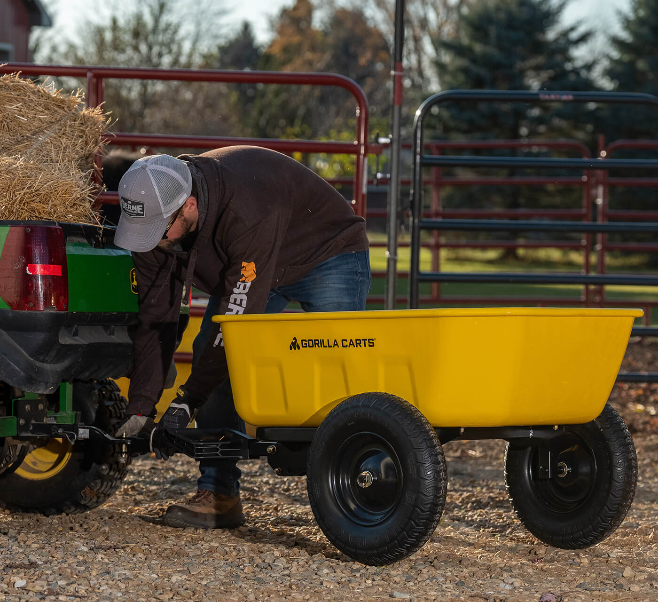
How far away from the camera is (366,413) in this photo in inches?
230

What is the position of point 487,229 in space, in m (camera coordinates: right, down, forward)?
(0.98, -0.44, 11.39)

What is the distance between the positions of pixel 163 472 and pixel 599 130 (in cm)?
3899

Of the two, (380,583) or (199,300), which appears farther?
(199,300)

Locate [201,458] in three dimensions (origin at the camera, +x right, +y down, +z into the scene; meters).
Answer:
(-0.45, 0.56, 6.63)

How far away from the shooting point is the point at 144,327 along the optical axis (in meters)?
7.26

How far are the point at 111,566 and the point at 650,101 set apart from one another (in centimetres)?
596

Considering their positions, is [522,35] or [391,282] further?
[522,35]

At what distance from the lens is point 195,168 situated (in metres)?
6.69

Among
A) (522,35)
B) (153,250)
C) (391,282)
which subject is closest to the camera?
(153,250)

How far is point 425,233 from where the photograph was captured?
41562mm

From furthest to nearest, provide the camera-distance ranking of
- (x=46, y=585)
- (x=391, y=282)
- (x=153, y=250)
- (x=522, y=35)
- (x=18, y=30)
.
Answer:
(x=522, y=35)
(x=18, y=30)
(x=391, y=282)
(x=153, y=250)
(x=46, y=585)

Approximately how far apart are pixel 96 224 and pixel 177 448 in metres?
1.14

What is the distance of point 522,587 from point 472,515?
2184 mm

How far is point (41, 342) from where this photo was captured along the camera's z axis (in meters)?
6.46

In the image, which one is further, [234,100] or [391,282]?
[234,100]

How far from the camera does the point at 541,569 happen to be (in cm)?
627

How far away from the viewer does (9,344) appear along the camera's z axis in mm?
6437

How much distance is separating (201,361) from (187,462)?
3.70 metres

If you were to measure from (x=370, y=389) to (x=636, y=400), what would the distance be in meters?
8.97

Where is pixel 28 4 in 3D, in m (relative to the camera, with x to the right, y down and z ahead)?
(-4.11, -4.05, 25.34)

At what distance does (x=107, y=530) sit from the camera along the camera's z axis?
7.06 metres

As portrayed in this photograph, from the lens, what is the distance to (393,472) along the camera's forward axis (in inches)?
234
